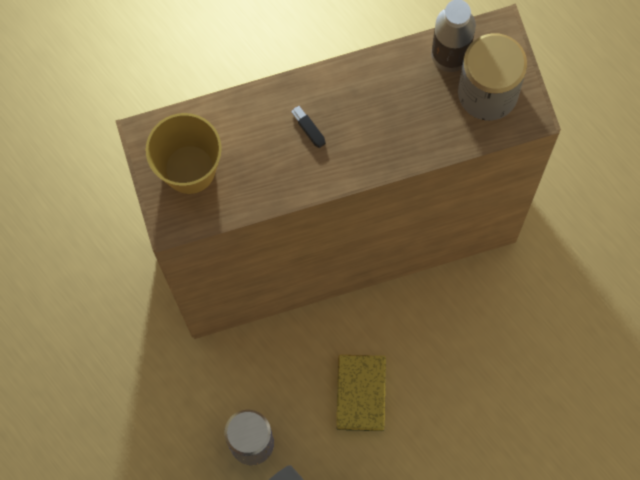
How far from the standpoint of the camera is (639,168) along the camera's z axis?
2.620 metres

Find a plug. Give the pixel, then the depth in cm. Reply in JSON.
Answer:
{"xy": [309, 127], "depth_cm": 206.1}

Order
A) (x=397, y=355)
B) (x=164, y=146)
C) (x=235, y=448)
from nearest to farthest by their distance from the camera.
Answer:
(x=164, y=146)
(x=235, y=448)
(x=397, y=355)

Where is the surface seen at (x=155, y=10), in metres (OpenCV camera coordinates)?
(-0.262, -0.365, 2.696)

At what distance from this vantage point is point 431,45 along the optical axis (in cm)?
209.8

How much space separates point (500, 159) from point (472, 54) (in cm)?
17.8

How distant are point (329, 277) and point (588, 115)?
516 millimetres

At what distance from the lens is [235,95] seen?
2086mm

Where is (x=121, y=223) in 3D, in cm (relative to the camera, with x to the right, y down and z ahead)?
(-30.6, -2.5, 261.0)

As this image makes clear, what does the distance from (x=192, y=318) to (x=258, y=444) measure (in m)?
0.203

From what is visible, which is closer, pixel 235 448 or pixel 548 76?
pixel 235 448

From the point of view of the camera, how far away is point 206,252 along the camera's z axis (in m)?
2.106

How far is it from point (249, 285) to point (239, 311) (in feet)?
0.469

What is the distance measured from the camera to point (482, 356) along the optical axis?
100.41 inches

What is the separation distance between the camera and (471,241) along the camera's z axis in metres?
2.495

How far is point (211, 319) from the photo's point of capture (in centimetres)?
247.0

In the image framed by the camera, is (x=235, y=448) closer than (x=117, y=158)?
Yes

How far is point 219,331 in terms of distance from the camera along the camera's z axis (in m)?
2.564
